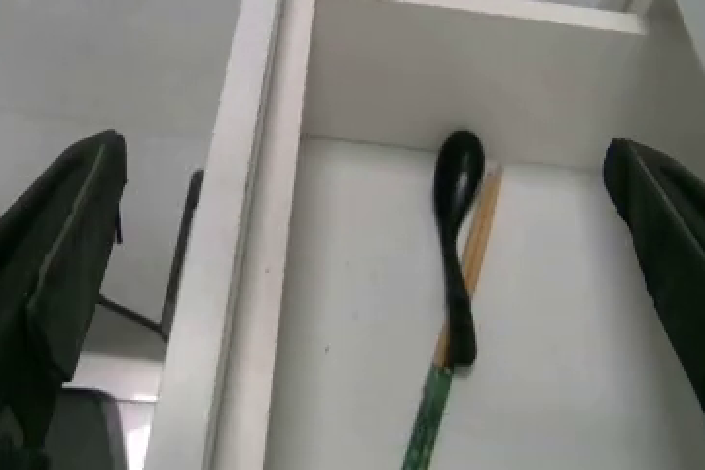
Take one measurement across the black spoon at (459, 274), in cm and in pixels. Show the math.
True span ≈ 14.6 cm
Endpoints: (459, 131), (459, 365)
Span in the image = 365 - 131 = 234 px
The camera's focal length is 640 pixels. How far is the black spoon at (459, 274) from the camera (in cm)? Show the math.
Distance from the camera = focal length · true span / span in the image = 640 · 14.6 / 234 = 39.9 cm
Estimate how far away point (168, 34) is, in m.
1.045
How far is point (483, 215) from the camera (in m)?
0.412
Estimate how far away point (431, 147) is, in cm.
43.6
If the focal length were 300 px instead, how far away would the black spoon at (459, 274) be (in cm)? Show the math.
Distance from the camera = focal length · true span / span in the image = 300 · 14.6 / 234 = 18.7 cm
